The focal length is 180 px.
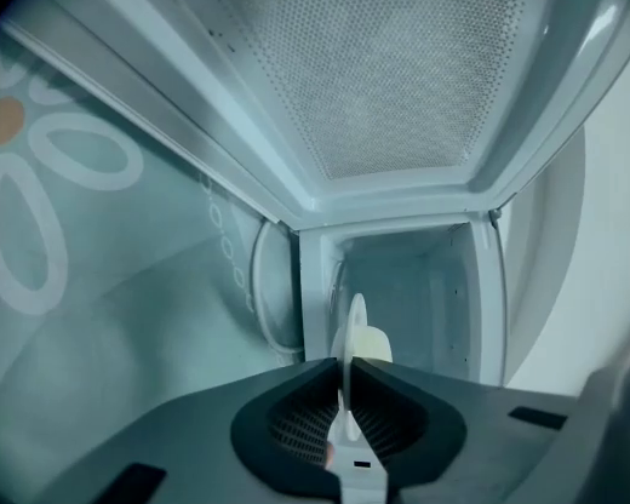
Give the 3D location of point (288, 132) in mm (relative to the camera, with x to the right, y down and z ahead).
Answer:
(-18, -74, 106)

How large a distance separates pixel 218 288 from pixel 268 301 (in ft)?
0.205

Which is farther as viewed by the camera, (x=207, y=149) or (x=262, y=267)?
(x=262, y=267)

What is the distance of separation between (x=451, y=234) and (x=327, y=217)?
0.586ft

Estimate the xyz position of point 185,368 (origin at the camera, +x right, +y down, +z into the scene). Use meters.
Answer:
(-0.086, 0.072, 0.094)

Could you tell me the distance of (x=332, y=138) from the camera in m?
0.110

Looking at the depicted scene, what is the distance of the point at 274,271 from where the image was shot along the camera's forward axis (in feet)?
0.669

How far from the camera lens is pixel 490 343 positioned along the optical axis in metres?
0.133

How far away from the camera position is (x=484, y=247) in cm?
15.4

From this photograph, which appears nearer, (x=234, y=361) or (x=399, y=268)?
(x=234, y=361)

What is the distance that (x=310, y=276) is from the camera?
8.87 inches

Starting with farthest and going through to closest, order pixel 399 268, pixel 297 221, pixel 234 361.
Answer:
1. pixel 399 268
2. pixel 297 221
3. pixel 234 361

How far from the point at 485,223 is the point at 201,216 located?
27.8 centimetres

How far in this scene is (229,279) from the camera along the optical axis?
146 millimetres

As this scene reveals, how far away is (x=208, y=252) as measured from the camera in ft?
0.434

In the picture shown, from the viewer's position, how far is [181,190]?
0.114 m

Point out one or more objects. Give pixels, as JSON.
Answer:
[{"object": "dish", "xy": [350, 325]}]
